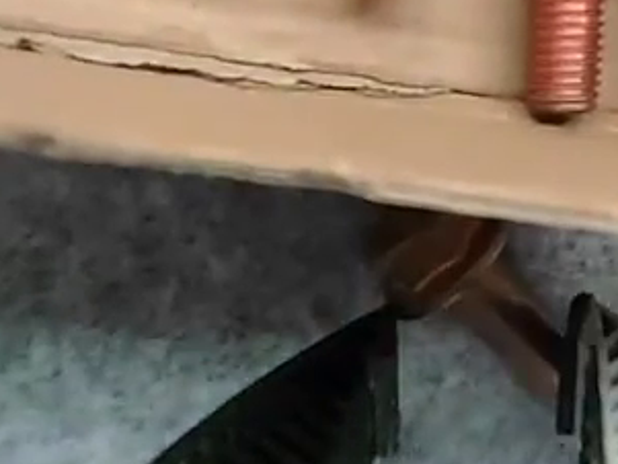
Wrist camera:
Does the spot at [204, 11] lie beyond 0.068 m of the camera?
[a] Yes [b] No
a
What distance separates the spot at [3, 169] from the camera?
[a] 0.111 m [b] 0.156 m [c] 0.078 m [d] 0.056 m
a
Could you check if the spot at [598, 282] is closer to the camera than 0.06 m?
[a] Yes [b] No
b
